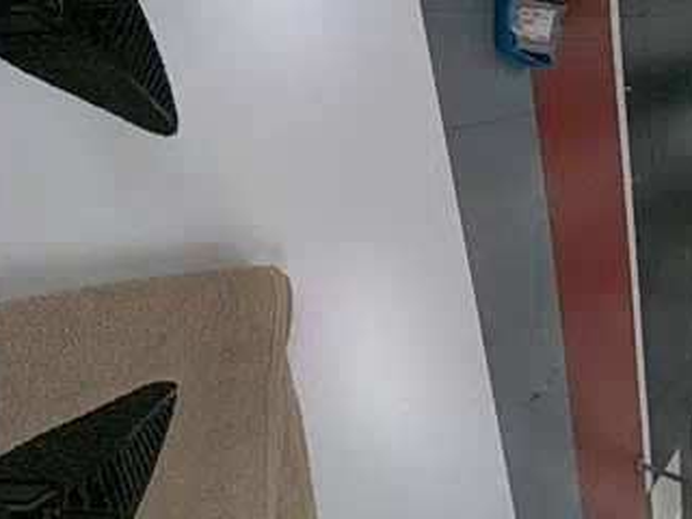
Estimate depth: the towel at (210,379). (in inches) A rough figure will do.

approximately 12 inches

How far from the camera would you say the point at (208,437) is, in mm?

approximately 312 millimeters

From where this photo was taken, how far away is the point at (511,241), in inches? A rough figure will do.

approximately 75 inches

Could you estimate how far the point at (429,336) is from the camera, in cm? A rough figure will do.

approximately 46 centimeters

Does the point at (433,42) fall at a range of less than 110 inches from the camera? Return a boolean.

true

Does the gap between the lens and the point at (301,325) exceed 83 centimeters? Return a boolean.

false

